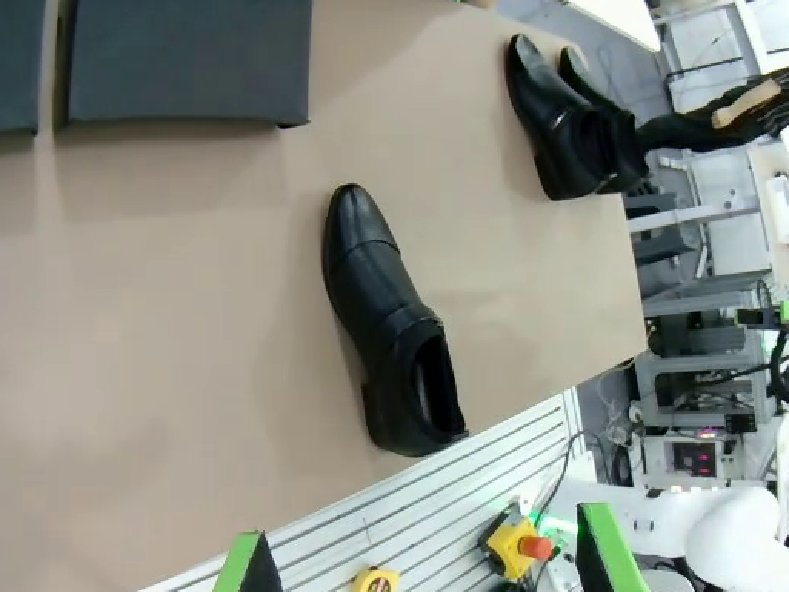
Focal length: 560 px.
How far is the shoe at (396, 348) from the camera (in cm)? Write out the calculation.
Real size ≈ 27.0 cm
Endpoints: (347, 184), (427, 452)
Size in the image = √((427 − 347)² + (452 − 184)²) = 280 px
Depth = focal length × real size / size in the image = 560 × 27.0 / 280 = 54.0 cm
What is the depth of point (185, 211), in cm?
44.4
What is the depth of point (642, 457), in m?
2.889
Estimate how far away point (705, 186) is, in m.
3.631
